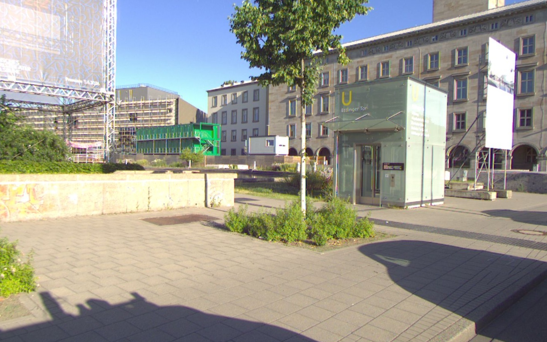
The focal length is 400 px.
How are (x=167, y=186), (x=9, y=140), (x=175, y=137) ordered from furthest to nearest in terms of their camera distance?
(x=175, y=137) → (x=9, y=140) → (x=167, y=186)

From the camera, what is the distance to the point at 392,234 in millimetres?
8692

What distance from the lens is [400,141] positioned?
13.9 metres

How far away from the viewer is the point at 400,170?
45.8 ft

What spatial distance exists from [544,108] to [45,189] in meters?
55.6

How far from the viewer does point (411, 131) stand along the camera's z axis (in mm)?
13853

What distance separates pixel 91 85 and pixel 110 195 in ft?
25.7

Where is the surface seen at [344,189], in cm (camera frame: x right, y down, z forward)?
(261, 67, 1539)

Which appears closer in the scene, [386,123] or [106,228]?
[106,228]

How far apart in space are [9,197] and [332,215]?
21.1 feet

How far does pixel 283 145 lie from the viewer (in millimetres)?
64056

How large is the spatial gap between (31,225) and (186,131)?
70.8m

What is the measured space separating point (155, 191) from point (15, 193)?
3.27 m

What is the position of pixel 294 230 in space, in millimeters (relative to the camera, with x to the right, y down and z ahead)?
(359, 1010, 7303)

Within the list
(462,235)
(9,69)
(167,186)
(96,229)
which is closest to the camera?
(96,229)

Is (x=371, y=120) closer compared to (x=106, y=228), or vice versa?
(x=106, y=228)

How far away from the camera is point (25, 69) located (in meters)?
13.5

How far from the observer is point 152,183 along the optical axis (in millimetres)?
10069

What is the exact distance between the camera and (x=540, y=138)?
5029 cm

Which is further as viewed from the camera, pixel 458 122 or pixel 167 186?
pixel 458 122

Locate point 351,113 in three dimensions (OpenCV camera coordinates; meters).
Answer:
(2.80, -2.01, 15.13)

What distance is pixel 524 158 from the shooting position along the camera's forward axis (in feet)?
179

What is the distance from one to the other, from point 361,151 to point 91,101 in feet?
38.6
